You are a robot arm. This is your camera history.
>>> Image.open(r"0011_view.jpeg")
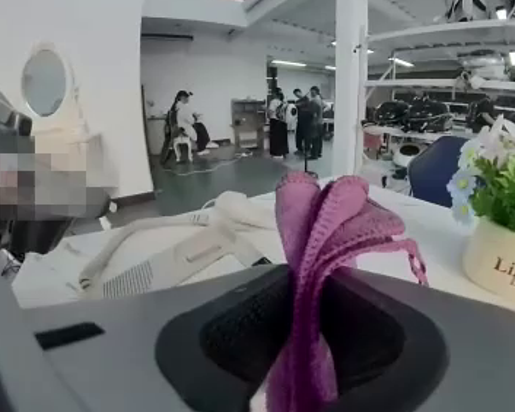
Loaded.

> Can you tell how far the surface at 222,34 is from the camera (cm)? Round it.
367
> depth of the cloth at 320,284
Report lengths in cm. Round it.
10
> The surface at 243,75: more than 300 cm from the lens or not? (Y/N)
Y
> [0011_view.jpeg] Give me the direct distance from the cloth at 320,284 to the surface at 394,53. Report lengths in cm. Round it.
264
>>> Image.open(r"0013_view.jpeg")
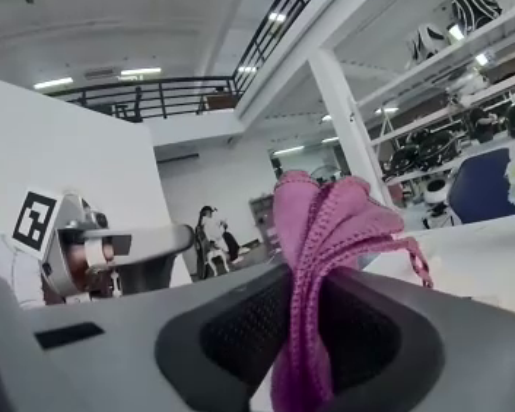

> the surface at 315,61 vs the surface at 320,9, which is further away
surface at 315,61
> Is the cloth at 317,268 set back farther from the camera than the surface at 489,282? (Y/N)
N
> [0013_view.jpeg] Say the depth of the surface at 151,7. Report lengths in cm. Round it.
357
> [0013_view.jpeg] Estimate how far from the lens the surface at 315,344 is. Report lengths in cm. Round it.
10
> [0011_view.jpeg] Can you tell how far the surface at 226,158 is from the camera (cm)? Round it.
425
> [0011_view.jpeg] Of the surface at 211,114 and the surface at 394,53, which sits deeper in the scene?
surface at 211,114
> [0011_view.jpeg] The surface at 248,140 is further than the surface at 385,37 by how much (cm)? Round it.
347
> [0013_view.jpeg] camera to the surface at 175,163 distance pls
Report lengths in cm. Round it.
450
